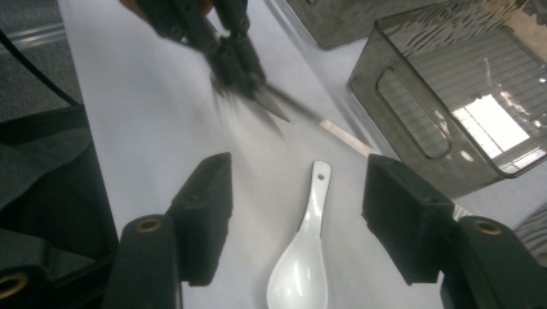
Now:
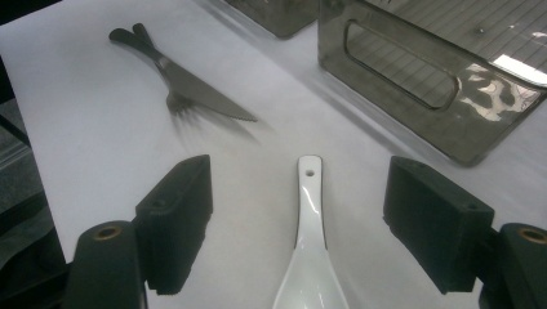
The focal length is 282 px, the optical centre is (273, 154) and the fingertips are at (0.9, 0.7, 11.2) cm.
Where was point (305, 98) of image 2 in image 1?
[329, 110]
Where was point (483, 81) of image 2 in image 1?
[466, 151]
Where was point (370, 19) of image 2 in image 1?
[406, 77]
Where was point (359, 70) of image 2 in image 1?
[378, 101]
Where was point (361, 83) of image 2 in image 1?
[377, 112]
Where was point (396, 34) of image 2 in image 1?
[420, 94]
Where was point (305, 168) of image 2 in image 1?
[318, 171]
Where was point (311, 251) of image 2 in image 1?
[309, 237]
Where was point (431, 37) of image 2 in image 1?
[444, 109]
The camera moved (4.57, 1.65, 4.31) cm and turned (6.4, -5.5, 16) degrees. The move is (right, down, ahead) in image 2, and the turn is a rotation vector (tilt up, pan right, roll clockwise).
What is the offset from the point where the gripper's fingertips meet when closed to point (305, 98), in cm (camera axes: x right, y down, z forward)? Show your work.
In image 1: (329, 110)
Lens distortion: small
Corrected for the turn = (329, 110) rotated by (-6.4, 5.5, -16) degrees = (346, 123)
Parallax in x = 346 − 305 = 41 px
Pixels from centre = 346 − 273 = 73 px
Depth = (focal length × move right − pixels from centre × move ahead) ÷ parallax = (282 × 4.57 − 73 × 4.31) ÷ 41 = (1288.74 − 314.63) ÷ 41 = 974.11 ÷ 41 = 23.8 cm
Right of the camera = (x − centre x) × depth ÷ focal length = (305 − 273) × 23.8 ÷ 282 = 2.7 cm
Down from the camera = (y − centre y) × depth ÷ focal length = (98 − 154) × 23.8 ÷ 282 = -4.7 cm
From the fingertips = (right, down, depth) − fingertips = (2.7, -4.7, 23.8) − (0.9, 0.7, 11.2) = (1.8, -5.4, 12.6) cm
Between the fingers? no
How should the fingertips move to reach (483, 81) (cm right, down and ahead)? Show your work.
In image 1: (466, 151)
Lens distortion: small
Corrected for the turn = (466, 151) rotated by (-6.4, 5.5, -16) degrees = (502, 122)
Parallax in y = 122 − 81 = 41 px
Pixels from centre = 122 − 154 = -32 px
Depth = (focal length × move down − pixels from centre × move ahead) ÷ parallax = (282 × 1.65 − (-32) × 4.31) ÷ 41 = (465.3 − (-137.92)) ÷ 41 = 603.22 ÷ 41 = 14.7 cm
Right of the camera ≈ 11.1 cm
Down from the camera ≈ -3.9 cm
From the fingertips = (right, down, depth) − fingertips = (11.1, -3.9, 14.7) − (0.9, 0.7, 11.2) = (10.2, -4.6, 3.5) cm
Between the fingers? no
